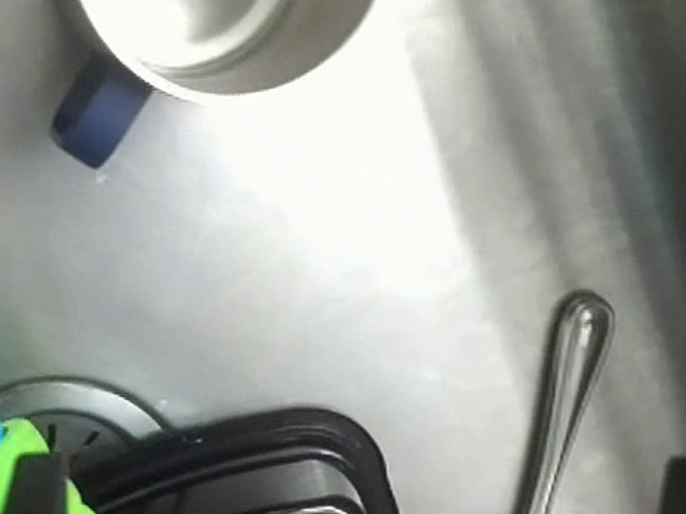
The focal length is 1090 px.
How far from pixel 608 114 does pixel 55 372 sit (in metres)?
0.229

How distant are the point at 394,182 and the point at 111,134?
0.148m

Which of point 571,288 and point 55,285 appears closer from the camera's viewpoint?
point 55,285

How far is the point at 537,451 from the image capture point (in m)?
0.462

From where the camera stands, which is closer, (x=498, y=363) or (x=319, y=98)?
(x=319, y=98)

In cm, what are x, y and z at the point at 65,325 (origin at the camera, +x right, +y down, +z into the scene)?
(-10.4, 2.5, 39.9)

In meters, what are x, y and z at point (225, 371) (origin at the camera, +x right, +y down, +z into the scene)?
(-0.046, 0.044, 0.420)

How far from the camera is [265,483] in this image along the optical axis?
404 millimetres

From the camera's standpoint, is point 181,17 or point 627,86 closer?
point 181,17

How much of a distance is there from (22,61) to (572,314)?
23.2cm

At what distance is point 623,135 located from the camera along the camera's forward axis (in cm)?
43.5

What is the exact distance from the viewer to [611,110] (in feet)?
1.422

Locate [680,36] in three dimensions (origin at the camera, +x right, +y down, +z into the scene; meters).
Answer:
(0.110, -0.072, 0.394)

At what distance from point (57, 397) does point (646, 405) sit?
0.241 meters

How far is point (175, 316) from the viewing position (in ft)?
1.345

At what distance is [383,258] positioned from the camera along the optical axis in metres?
0.428

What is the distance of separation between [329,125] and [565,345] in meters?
0.130

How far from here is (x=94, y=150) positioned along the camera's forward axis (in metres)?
0.304

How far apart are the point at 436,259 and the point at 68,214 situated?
0.469 feet

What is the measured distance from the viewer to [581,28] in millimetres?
426

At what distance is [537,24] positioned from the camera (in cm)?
42.5
